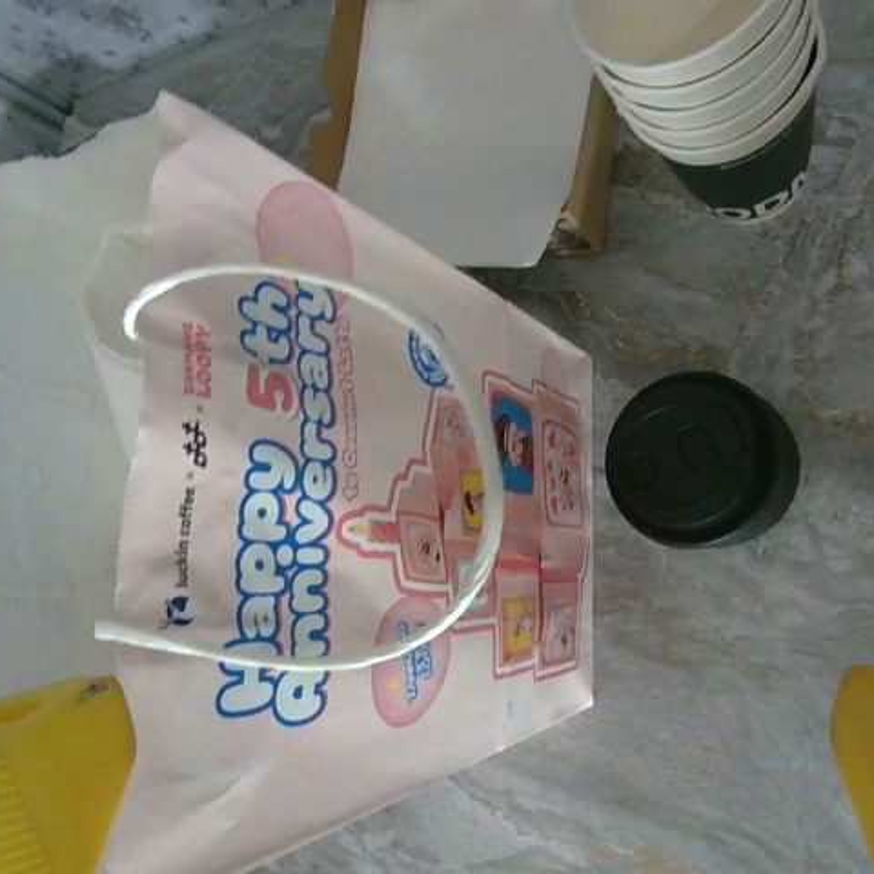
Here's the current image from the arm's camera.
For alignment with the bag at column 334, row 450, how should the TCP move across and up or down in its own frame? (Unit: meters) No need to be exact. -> Aligning the claw with the bag at column 334, row 450 in gripper coordinates takes 0.05 m to the left and 0.03 m down.
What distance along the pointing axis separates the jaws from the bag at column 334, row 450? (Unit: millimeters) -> 138 mm or so.
